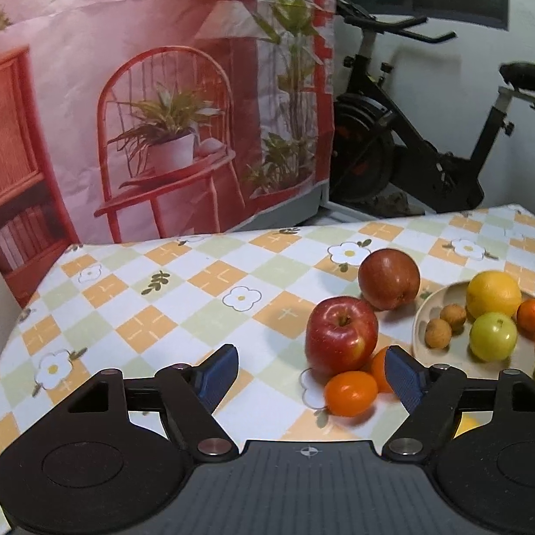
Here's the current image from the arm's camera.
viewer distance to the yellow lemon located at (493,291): 286 mm
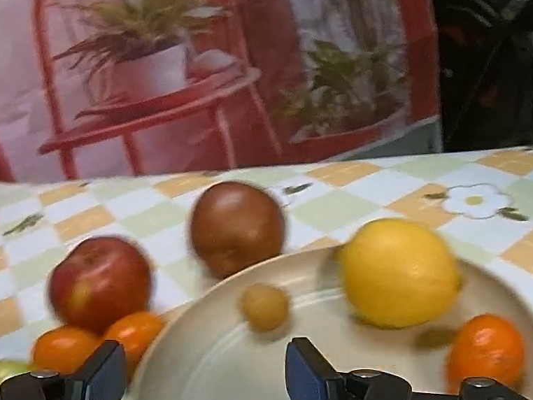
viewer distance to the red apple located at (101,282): 295 mm
